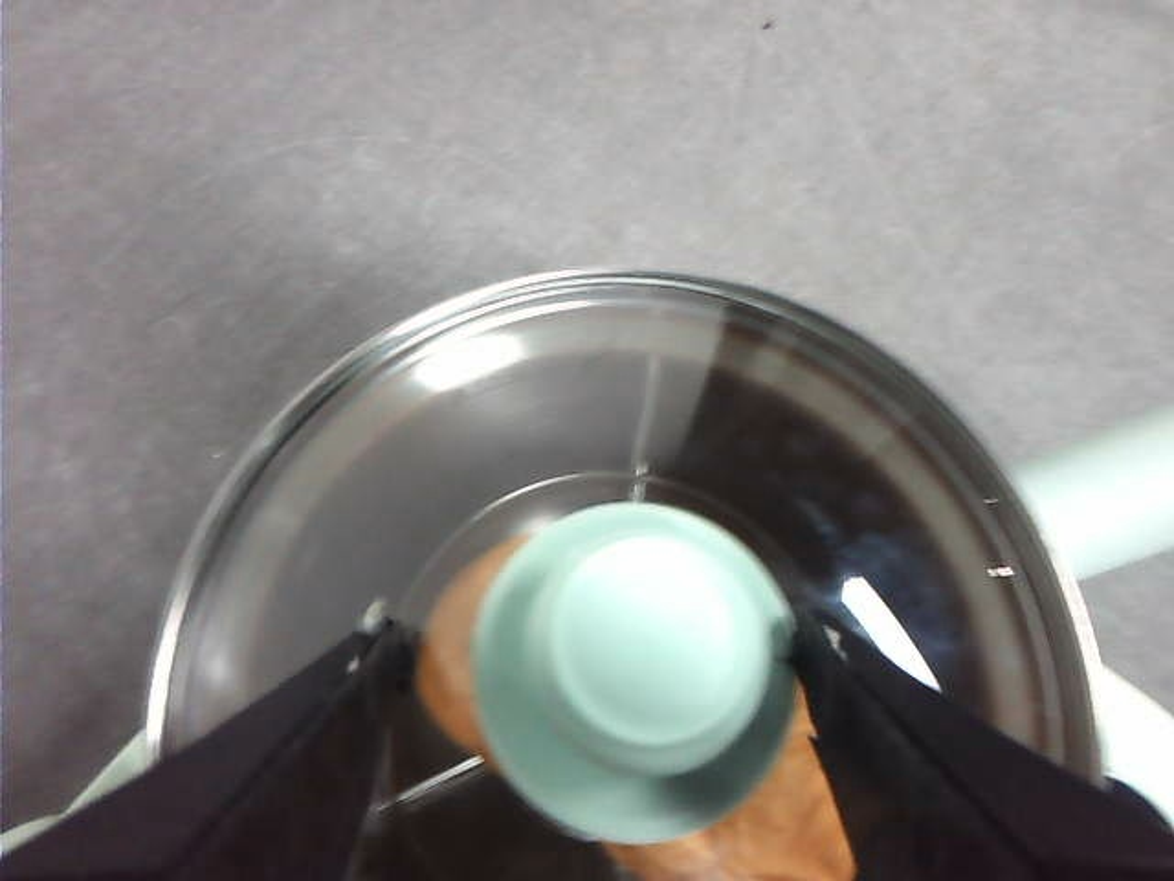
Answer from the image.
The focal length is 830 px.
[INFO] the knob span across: 48 millimeters
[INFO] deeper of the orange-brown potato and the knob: the orange-brown potato
